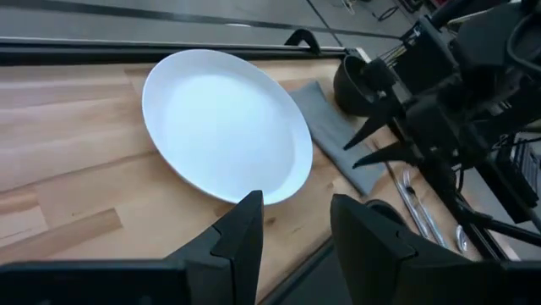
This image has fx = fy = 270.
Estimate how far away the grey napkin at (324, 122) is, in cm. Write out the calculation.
Actual size ≈ 23.7 cm
Opposite edges: (298, 89), (373, 184)
Size in pixels = √((373 - 298)² + (184 - 89)²) = 121 px
Distance = focal length × actual size / size in pixels = 270 × 23.7 / 121 = 52.9 cm
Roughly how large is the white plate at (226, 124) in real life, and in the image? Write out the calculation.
Actual size ≈ 25.7 cm
Opposite edges: (150, 73), (303, 182)
Size in pixels = √((303 - 150)² + (182 - 73)²) = 188 px
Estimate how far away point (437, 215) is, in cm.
61.6
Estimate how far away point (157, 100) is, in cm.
36.0
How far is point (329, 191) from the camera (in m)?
0.465
